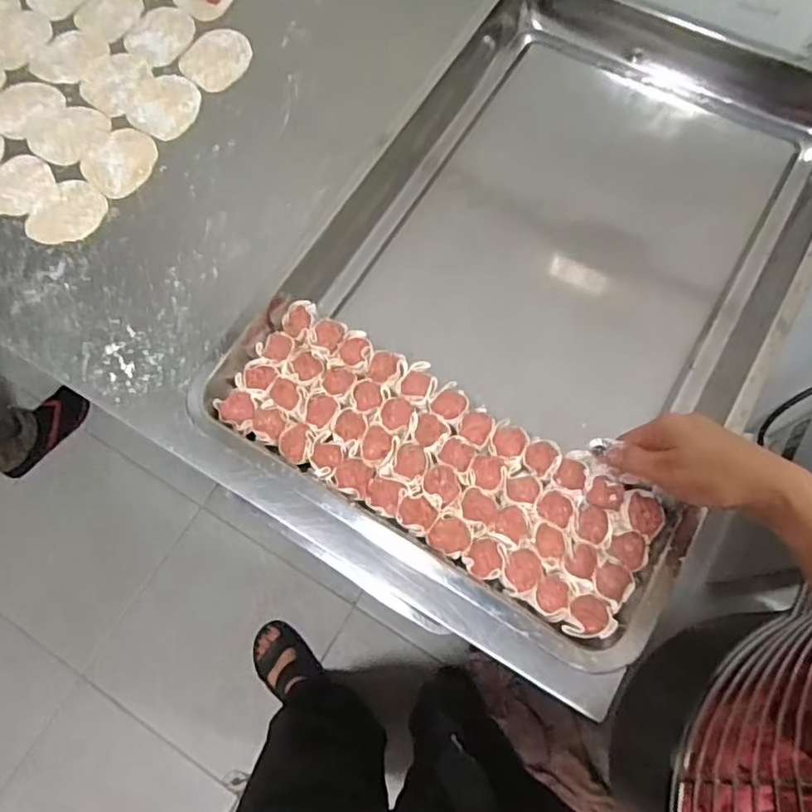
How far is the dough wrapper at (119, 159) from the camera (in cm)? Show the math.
Edges: (96, 189), (149, 136)
Physical size ≈ 7.8 cm
Apparent size = √((149 - 96)² + (189 - 136)²) = 75 px
Focal length ≈ 610 px
Depth = focal length · physical size / apparent size = 610 · 7.8 / 75 = 63.4 cm
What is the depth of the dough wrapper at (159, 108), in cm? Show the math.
Edges: (182, 76), (149, 135)
Physical size ≈ 7.3 cm
Apparent size = √((182 - 149)² + (135 - 76)²) = 68 px
Depth = focal length · physical size / apparent size = 610 · 7.3 / 68 = 65.5 cm
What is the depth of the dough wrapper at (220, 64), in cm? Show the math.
Edges: (243, 34), (196, 85)
Physical size ≈ 7.7 cm
Apparent size = √((243 - 196)² + (85 - 34)²) = 69 px
Depth = focal length · physical size / apparent size = 610 · 7.7 / 69 = 68.1 cm
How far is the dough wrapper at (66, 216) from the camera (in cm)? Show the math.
Edges: (93, 187), (37, 243)
Physical size ≈ 8.0 cm
Apparent size = √((93 - 37)² + (243 - 187)²) = 79 px
Depth = focal length · physical size / apparent size = 610 · 8.0 / 79 = 61.8 cm
